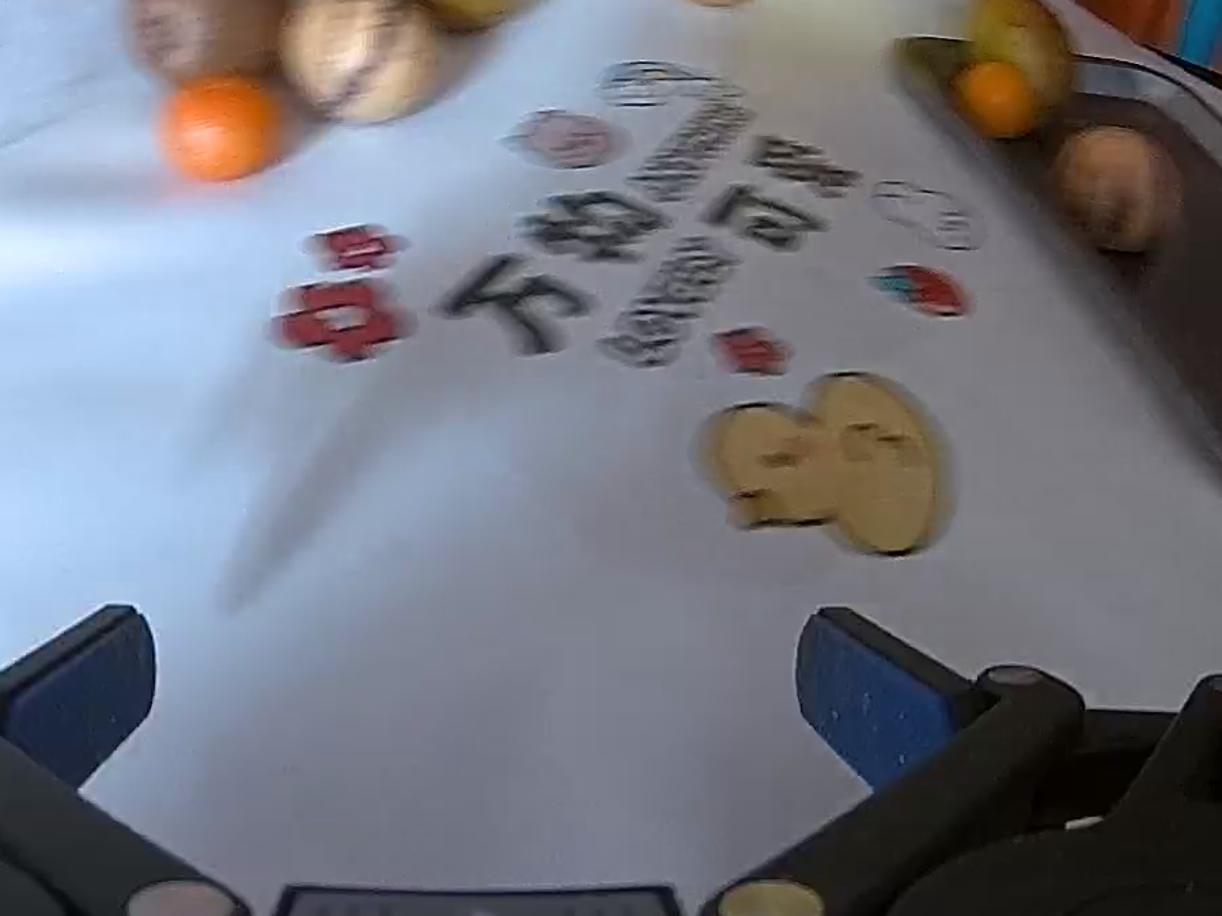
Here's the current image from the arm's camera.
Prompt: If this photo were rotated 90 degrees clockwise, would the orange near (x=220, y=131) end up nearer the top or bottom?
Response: top

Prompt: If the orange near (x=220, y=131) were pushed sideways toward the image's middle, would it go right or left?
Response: right

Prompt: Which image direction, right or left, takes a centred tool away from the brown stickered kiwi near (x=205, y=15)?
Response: right

